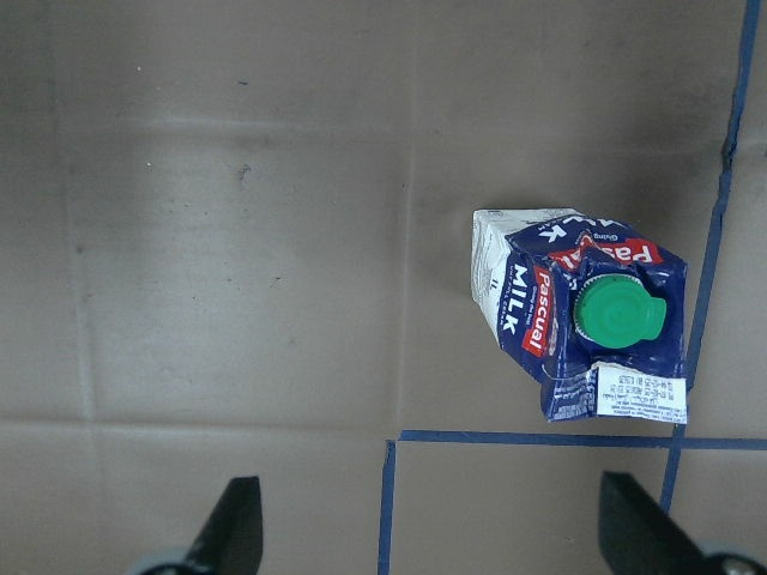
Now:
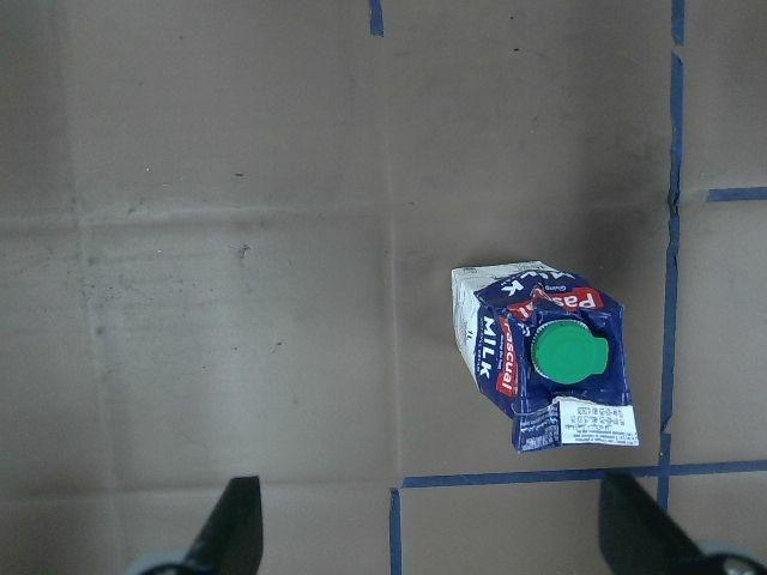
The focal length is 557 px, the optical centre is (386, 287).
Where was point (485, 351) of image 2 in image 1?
[512, 303]
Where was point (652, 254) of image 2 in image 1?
[697, 211]
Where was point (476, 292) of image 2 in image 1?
[508, 236]
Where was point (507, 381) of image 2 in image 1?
[536, 339]
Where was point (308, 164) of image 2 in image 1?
[323, 77]
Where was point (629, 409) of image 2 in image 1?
[681, 382]
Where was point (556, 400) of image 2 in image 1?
[596, 366]
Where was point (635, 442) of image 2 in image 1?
[683, 420]
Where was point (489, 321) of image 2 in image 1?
[521, 270]
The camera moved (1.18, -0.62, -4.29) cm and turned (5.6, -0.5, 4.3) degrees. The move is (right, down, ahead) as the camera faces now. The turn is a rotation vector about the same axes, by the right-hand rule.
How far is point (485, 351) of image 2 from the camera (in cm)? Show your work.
Match in image 1: (512, 303)
Lens distortion: small
With the camera's turn undone = (512, 303) rotated by (-5.6, 0.5, -4.3) degrees = (521, 348)
Disparity in x = 521 - 485 = 36 px
Pixels from centre = 521 - 386 = 135 px
Depth = (focal length · move right - pixels from centre · move ahead) / disparity = (557 · 1.18 - 135 · (-4.29)) / 36 = (657.26 - (-579.15)) / 36 = 1236.41 / 36 = 34.3 cm
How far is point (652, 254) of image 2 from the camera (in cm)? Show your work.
Match in image 1: (697, 211)
Lens distortion: small
With the camera's turn undone = (697, 211) rotated by (-5.6, 0.5, -4.3) degrees = (696, 243)
Disparity in x = 696 - 652 = 44 px
Pixels from centre = 696 - 386 = 310 px
Depth = (focal length · move right - pixels from centre · move ahead) / disparity = (557 · 1.18 - 310 · (-4.29)) / 44 = (657.26 - (-1329.9)) / 44 = 1987.16 / 44 = 45.2 cm
